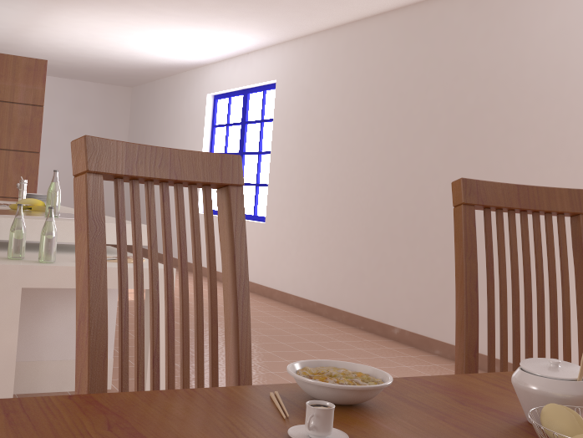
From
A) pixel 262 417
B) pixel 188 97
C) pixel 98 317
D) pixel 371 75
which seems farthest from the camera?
pixel 188 97

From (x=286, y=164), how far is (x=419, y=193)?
77.1 inches

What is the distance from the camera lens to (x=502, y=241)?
62.4 inches

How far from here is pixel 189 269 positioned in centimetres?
896

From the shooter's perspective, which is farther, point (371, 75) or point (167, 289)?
point (371, 75)

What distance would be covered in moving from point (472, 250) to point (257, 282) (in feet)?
19.6

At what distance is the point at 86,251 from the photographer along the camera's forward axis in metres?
1.05

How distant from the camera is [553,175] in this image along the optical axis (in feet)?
14.4

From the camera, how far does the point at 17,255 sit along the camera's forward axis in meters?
3.01

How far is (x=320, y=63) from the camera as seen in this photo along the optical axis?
6634 mm

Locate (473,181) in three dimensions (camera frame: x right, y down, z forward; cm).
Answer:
(38, -8, 156)

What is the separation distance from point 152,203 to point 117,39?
6.92 m

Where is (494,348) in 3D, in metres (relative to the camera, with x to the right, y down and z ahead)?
(0.41, 0.26, 1.55)

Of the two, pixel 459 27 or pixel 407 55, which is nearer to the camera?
pixel 459 27

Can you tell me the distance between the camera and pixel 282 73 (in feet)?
23.7

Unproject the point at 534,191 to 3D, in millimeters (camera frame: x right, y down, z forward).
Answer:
(521, -59, 1624)

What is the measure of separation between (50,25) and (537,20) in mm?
4716

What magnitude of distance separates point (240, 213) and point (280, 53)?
6209 mm

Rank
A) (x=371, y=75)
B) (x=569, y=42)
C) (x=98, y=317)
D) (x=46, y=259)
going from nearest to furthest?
1. (x=98, y=317)
2. (x=46, y=259)
3. (x=569, y=42)
4. (x=371, y=75)

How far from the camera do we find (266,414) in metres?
0.88

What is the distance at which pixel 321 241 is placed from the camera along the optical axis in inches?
255

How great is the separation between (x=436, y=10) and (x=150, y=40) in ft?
11.1

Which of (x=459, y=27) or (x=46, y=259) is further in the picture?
(x=459, y=27)
